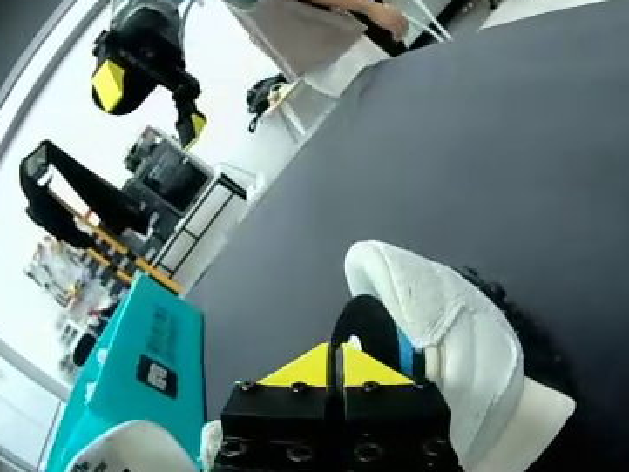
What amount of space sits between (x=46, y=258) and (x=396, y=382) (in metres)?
3.662

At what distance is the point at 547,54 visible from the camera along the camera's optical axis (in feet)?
0.953

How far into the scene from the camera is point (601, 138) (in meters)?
0.192

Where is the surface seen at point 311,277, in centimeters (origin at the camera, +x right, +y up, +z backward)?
(-0.4, -4.7, -41.6)

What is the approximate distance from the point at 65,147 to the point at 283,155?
1912 millimetres

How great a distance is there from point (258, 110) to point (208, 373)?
101.20 inches

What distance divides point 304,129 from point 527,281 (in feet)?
8.491

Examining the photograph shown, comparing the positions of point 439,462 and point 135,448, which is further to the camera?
point 135,448

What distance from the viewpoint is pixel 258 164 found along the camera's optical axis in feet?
9.795

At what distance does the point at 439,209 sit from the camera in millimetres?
304

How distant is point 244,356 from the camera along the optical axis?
0.423 m

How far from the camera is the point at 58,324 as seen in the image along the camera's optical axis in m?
2.792

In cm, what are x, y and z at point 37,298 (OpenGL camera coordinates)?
(-262.4, -65.0, -273.2)

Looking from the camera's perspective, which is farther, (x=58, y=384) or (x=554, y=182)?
(x=58, y=384)

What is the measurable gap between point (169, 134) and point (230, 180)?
0.617 m

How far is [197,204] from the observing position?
8.063ft

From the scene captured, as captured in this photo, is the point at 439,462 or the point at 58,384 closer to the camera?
the point at 439,462

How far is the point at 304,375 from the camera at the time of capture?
0.324ft

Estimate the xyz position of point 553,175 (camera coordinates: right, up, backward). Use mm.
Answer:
(167, 40, -217)

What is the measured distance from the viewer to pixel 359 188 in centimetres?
45.8

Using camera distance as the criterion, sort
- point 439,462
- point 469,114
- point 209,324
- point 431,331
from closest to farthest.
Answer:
point 439,462
point 431,331
point 469,114
point 209,324

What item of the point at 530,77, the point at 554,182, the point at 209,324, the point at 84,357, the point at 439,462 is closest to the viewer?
the point at 439,462

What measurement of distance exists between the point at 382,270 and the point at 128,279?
108.86 inches
